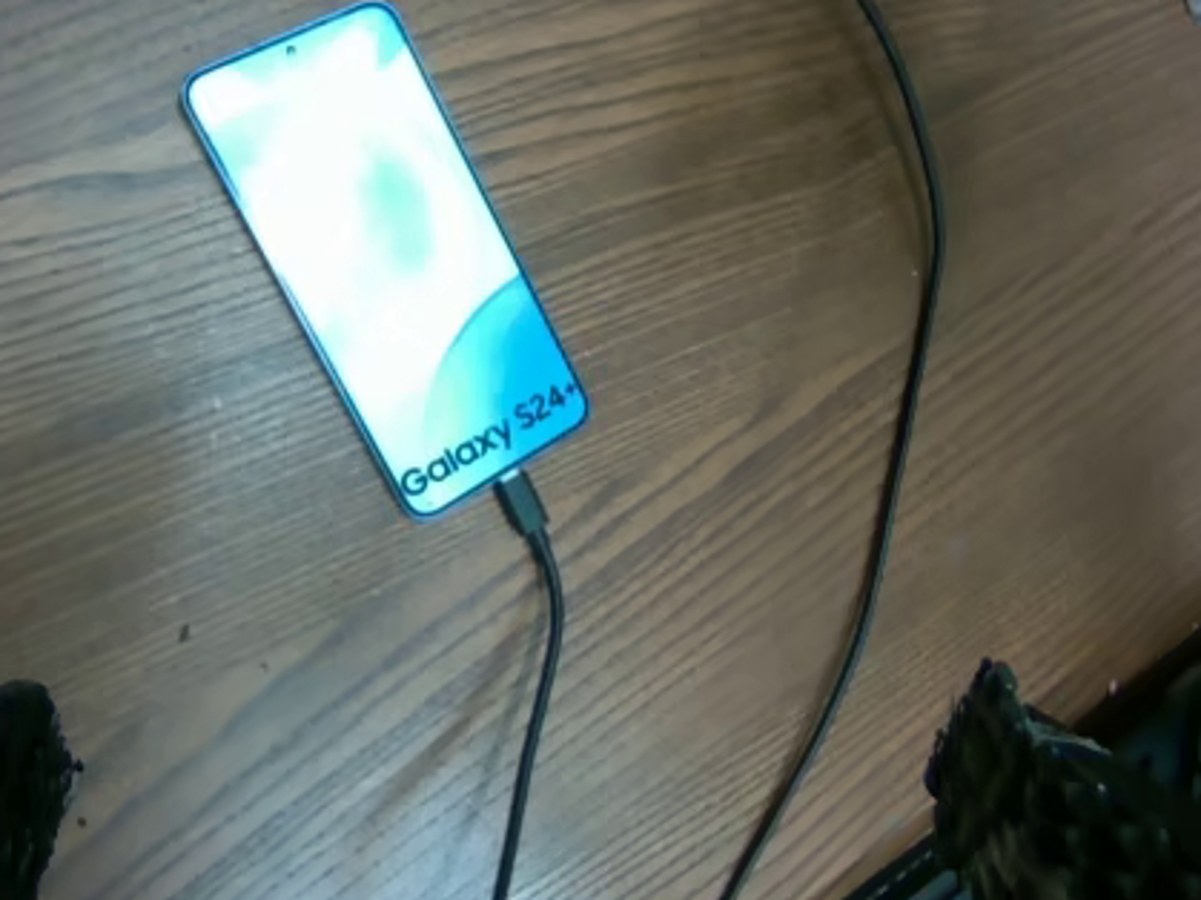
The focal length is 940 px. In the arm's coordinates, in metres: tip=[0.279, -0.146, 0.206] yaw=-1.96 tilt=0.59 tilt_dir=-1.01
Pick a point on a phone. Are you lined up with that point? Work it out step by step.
Phone: pixel (316, 113)
Spot straight below the gripper: (265, 519)
Offset right in the picture ≈ 0.013 m
Offset up in the picture ≈ 0.129 m
Picture right, in the arm's axes = (cos(yaw), sin(yaw)) = (cos(-1.96), sin(-1.96)) = (-0.379, -0.925)
Picture up, in the arm's axes = (-sin(yaw), cos(yaw)) = (0.925, -0.379)
Move = offset right × picture right + offset up × picture up = 0.013 × (-0.379, -0.925) + 0.129 × (0.925, -0.379) = (0.114, -0.061) m
Goal = tip + move = (0.279, -0.146) + (0.114, -0.061) = (0.393, -0.207) m
Distance to move = √(0.114² + (-0.061)²) = 0.129 m
Lined up (within 0.02 m)? 0.129 ≥ 0.02, so no
